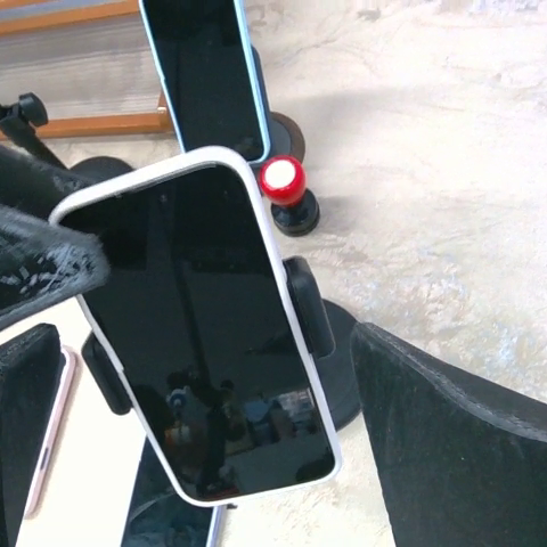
> Does nudging the phone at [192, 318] on its left side, as the camera sees it, move it farther or closer, relative to the red knob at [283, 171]?
[A] farther
[B] closer
B
> Which word, right or left, makes 'the red knob is not to the ___ of the gripper' true from the camera's view?
[A] left
[B] right
A
> If a background remover erased everything farther away than the nearer of the phone and the red knob, would the phone be erased?
[A] yes
[B] no
B
> A gripper starting at the camera moves straight at a fixed speed. Which of the phone or the red knob takes more time to reach?
[A] the red knob
[B] the phone
A
